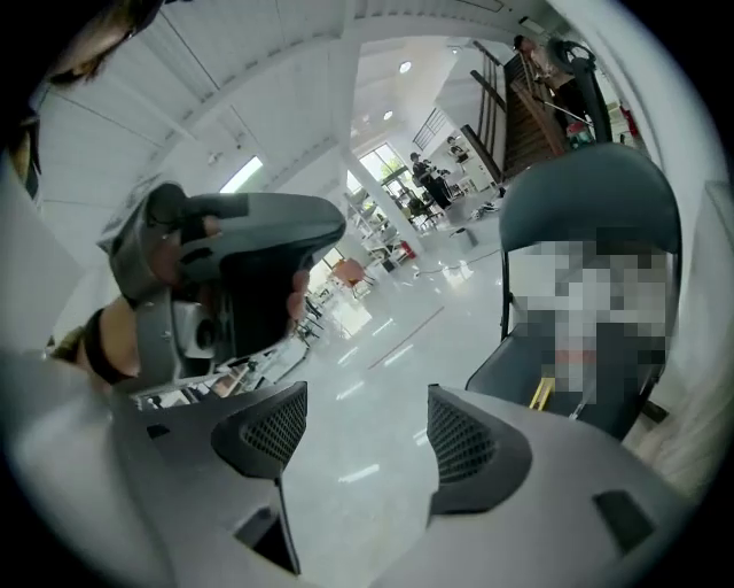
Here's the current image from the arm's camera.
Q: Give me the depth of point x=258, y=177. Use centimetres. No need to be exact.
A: It's 220 cm away.
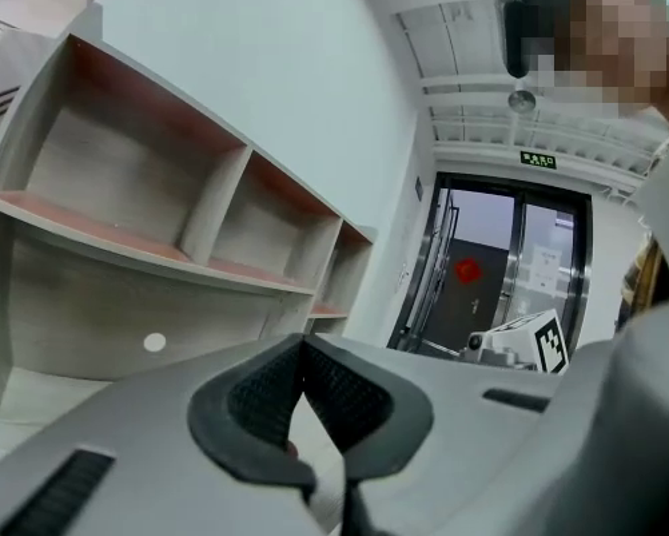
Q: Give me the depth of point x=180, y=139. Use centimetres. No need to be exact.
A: It's 26 cm away.
